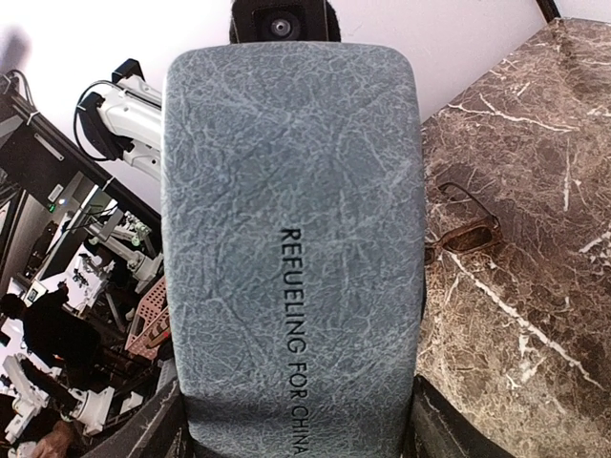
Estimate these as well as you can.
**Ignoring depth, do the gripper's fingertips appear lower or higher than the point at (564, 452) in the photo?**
Higher

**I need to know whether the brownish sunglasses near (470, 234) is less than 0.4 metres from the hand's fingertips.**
Yes

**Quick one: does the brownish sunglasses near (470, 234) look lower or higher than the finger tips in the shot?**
Higher

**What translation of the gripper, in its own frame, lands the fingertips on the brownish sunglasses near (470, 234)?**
Right: 0.182 metres, down: 0.052 metres, forward: 0.220 metres

